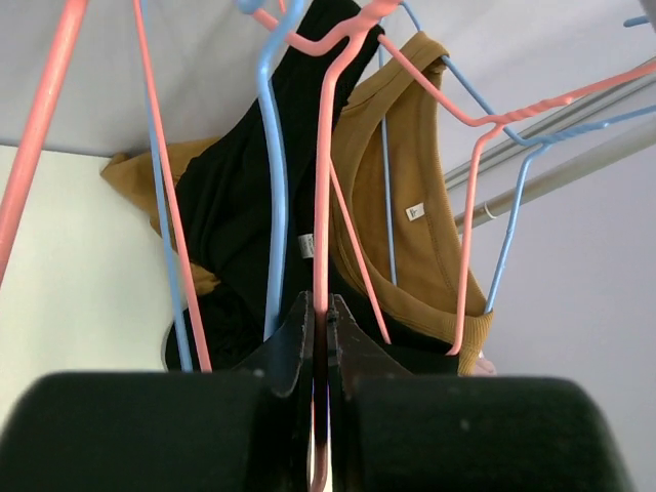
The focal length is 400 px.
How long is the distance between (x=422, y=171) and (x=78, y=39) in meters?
0.315

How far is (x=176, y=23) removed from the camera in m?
0.347

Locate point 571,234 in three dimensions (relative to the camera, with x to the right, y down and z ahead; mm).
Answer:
(442, -28, 724)

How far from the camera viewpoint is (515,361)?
80.6cm

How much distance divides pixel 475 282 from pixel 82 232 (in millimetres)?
429

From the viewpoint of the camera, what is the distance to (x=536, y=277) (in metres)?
0.771

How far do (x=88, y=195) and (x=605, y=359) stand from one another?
84.1 centimetres

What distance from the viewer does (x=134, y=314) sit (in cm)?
46.4

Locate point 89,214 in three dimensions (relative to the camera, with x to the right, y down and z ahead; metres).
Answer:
(-0.285, -0.042, 0.470)

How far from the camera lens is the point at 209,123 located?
499 mm

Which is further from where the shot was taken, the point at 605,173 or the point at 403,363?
the point at 605,173

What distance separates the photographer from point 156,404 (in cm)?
3.3

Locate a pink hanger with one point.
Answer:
[325, 205]

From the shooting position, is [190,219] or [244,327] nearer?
[190,219]

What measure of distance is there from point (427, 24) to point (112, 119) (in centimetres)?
36.4

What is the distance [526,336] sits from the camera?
78.9cm

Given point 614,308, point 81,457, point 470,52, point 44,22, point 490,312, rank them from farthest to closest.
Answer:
point 614,308, point 470,52, point 44,22, point 490,312, point 81,457

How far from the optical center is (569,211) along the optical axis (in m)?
0.725
